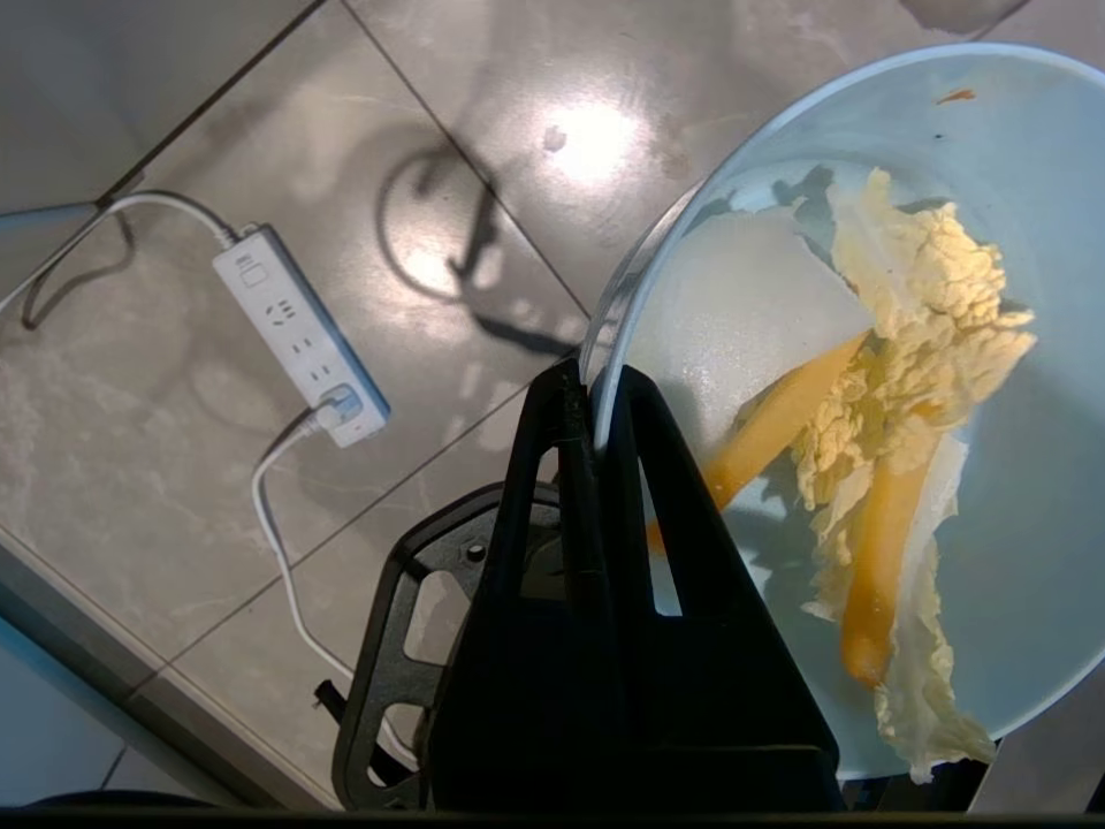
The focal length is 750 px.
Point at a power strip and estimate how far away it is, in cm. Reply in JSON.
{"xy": [257, 268], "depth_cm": 68.1}
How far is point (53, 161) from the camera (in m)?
0.455
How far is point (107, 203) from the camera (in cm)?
66.7
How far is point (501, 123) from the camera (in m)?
0.680
